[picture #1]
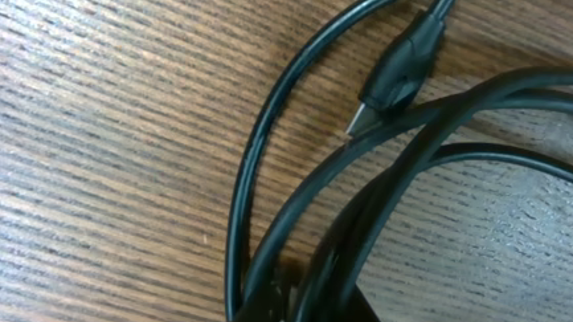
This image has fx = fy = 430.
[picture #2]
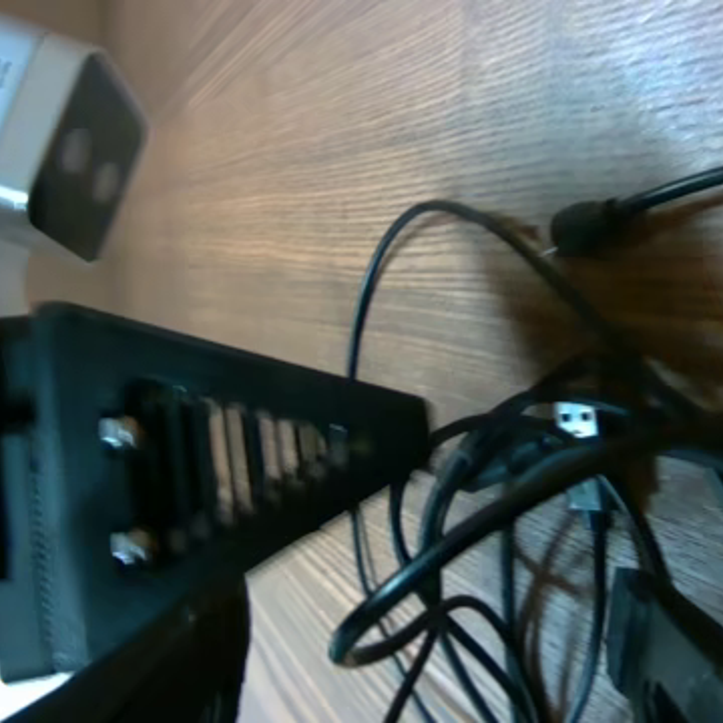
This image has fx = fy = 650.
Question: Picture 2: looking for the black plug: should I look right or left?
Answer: Right

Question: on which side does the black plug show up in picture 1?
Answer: Right

